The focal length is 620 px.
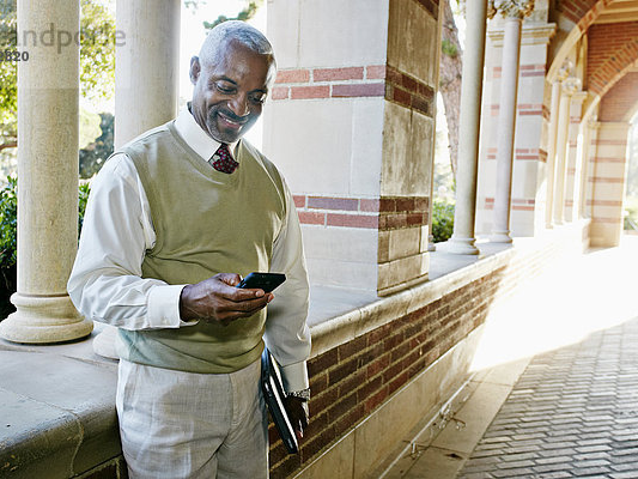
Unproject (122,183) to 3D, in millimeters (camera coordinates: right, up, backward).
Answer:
(-465, 132, -1463)

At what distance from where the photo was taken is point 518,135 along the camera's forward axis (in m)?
8.89

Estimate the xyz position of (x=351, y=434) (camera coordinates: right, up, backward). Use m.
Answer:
(0.17, -1.00, -3.19)

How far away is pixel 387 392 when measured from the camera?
3646 mm

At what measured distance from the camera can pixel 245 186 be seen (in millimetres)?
1683

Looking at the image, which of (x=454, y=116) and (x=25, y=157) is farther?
(x=454, y=116)

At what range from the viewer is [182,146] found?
158 centimetres

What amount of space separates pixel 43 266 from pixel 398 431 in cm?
242

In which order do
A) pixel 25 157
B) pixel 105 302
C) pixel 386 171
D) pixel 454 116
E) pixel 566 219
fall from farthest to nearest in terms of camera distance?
pixel 566 219
pixel 454 116
pixel 386 171
pixel 25 157
pixel 105 302

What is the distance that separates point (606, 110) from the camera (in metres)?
17.4

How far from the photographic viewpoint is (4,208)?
343cm

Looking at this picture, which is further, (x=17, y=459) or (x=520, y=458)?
(x=520, y=458)

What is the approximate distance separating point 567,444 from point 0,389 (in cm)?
338

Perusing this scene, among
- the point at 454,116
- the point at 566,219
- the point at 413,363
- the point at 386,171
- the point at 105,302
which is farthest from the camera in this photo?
the point at 566,219

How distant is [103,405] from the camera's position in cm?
170

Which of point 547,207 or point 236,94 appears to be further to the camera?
point 547,207

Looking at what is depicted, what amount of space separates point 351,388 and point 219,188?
1843mm

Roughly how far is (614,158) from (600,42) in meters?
4.96

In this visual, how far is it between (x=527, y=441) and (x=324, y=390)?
1.78 meters

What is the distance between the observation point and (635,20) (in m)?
13.0

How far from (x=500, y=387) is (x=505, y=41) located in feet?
14.3

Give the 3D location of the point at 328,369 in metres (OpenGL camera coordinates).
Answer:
(0.04, -0.60, -2.89)

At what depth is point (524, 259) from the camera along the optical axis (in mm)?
7955
